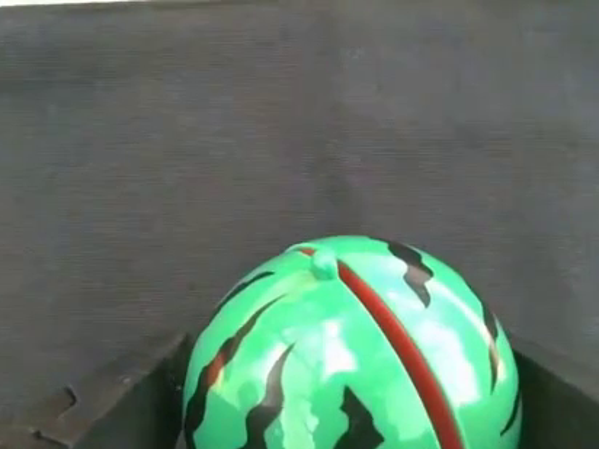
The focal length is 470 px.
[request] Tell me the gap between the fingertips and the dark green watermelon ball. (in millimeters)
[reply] approx. 44 mm
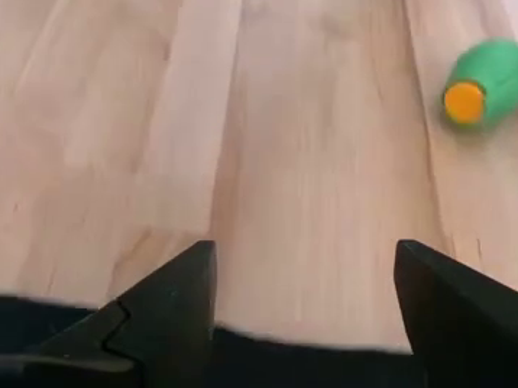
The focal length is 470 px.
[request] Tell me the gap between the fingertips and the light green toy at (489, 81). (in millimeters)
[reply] approx. 247 mm
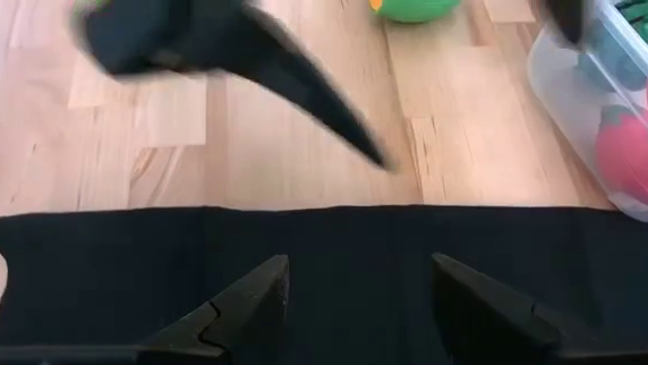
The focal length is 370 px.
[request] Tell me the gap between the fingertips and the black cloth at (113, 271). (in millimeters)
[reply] approx. 145 mm
